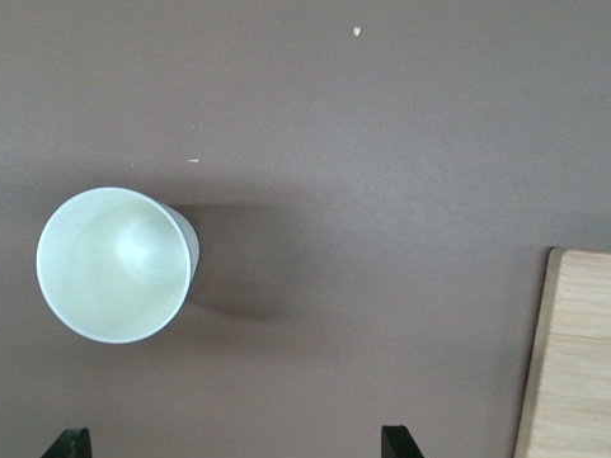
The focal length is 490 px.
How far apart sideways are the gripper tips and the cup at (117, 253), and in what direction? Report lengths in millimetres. Left: 84 mm
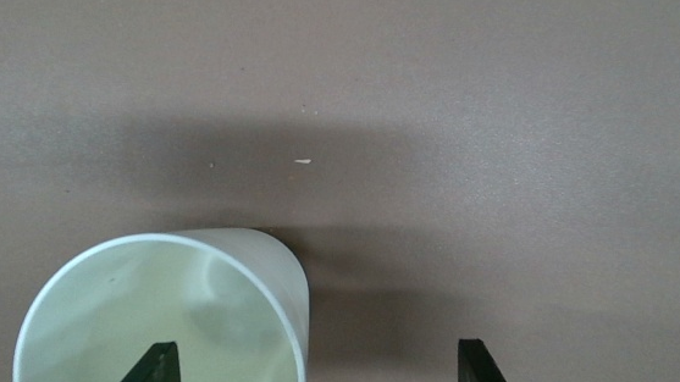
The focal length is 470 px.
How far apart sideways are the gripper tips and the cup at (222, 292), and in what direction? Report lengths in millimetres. Left: 43 mm
